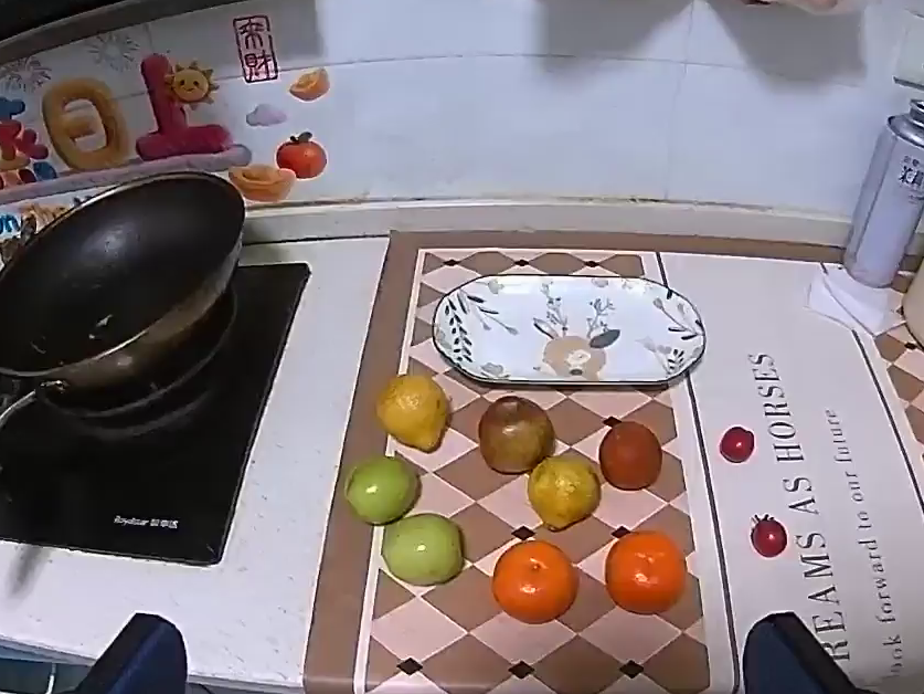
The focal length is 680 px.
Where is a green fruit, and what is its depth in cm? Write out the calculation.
Position in the image: (381, 489)
Edge pixels: (354, 511), (410, 466)
Apparent size = √((410 − 354)² + (511 − 466)²) = 72 px
True size ≈ 5.8 cm
Depth = focal length × true size / apparent size = 680 × 5.8 / 72 = 54.8 cm
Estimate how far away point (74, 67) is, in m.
0.640
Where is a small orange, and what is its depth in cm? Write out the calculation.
Position in the image: (534, 578)
Edge pixels: (508, 548), (559, 616)
Apparent size = √((559 − 508)² + (616 − 548)²) = 85 px
True size ≈ 6.3 cm
Depth = focal length × true size / apparent size = 680 × 6.3 / 85 = 50.4 cm
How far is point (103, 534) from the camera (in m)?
0.559
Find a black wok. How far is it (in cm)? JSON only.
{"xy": [93, 304], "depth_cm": 68.0}
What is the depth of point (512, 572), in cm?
48.3
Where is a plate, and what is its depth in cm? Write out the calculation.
Position in the image: (522, 329)
Edge pixels: (433, 330), (702, 330)
Apparent size = 702 − 433 = 269 px
True size ≈ 27.8 cm
Depth = focal length × true size / apparent size = 680 × 27.8 / 269 = 70.3 cm
